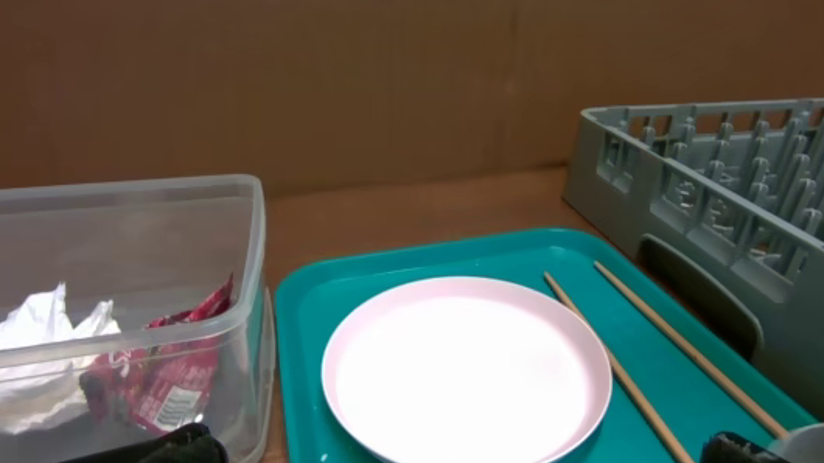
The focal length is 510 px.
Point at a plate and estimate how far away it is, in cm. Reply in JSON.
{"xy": [468, 378], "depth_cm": 33.9}
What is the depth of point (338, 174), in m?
0.601
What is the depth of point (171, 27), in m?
0.475
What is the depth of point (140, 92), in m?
0.494
